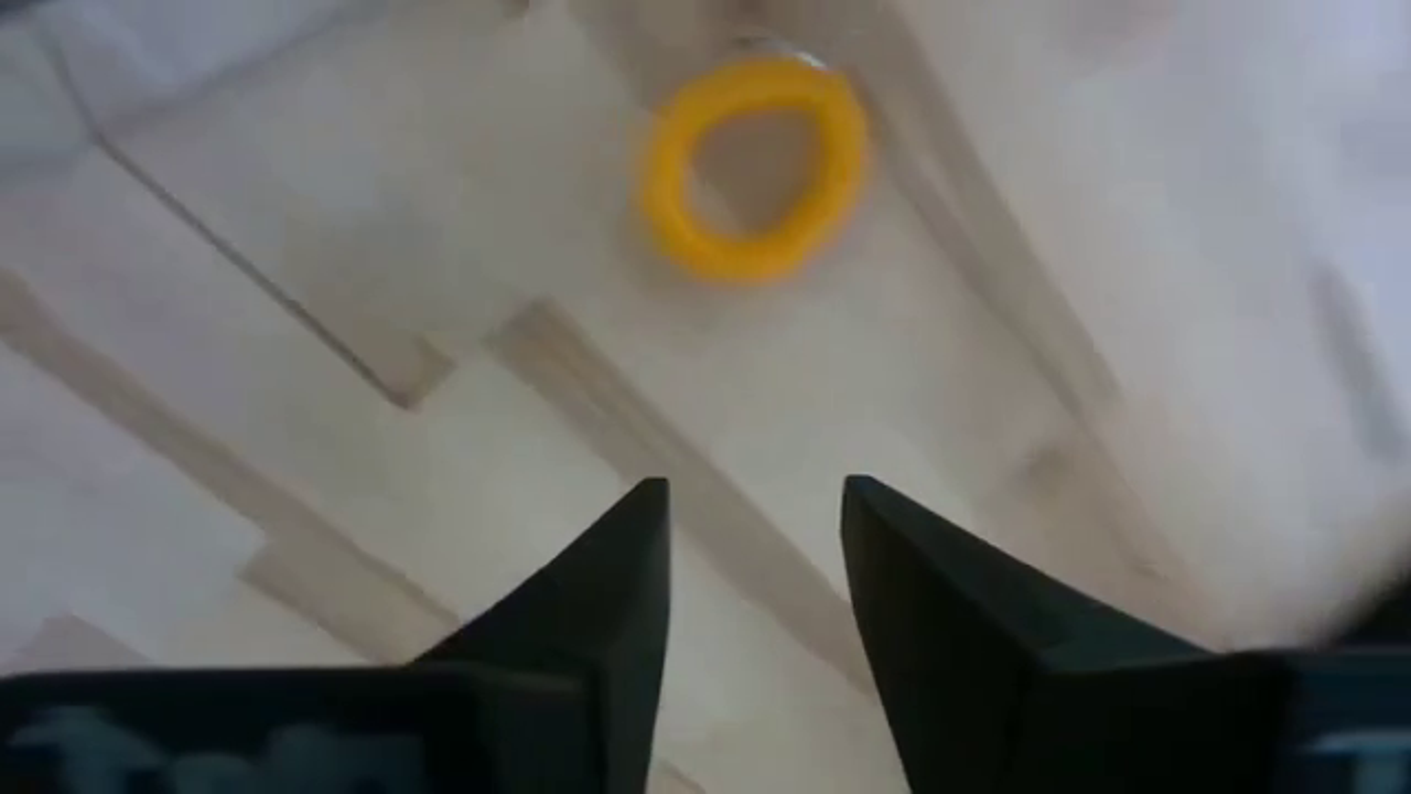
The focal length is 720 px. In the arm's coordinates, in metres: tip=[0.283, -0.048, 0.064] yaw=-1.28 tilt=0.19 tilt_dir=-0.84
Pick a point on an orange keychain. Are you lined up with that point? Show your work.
Orange keychain: pixel (761, 84)
Where the gripper would land: (693, 386)
Gap right in the image ≈ 0.015 m
Gap up in the image ≈ 0.071 m
Image right, in the arm's axes = (cos(yaw), sin(yaw)) = (cos(-1.28), sin(-1.28)) = (0.287, -0.958)
Image up, in the arm's axes = (-sin(yaw), cos(yaw)) = (0.958, 0.287)
Move = gap right × image right + gap up × image up = 0.015 × (0.287, -0.958) + 0.071 × (0.958, 0.287) = (0.072, 0.006) m
Goal = tip + move = (0.283, -0.048) + (0.072, 0.006) = (0.355, -0.042) m
Distance to move = √(0.072² + 0.006²) = 0.072 m
Lined up (within 0.02 m)? 0.072 ≥ 0.02, so no
